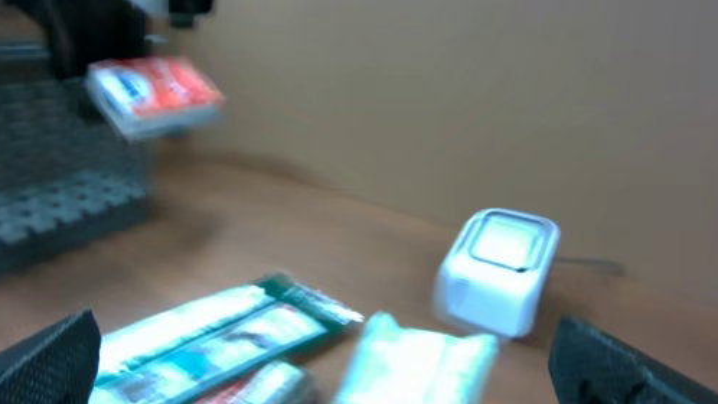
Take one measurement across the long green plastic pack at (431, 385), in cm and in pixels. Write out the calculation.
Real size ≈ 7.8 cm
Edges: (349, 368), (479, 396)
Size in pixels = sqrt((479 - 349)^2 + (396 - 368)^2) = 133 px
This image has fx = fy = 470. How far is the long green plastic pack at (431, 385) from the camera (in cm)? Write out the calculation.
Depth = focal length * real size / size in pixels = 470 * 7.8 / 133 = 27.6 cm
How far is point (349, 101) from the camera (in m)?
0.79
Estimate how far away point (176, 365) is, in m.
0.40
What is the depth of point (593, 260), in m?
0.59
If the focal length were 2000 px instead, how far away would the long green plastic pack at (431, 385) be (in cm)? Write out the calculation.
Depth = focal length * real size / size in pixels = 2000 * 7.8 / 133 = 117.3 cm
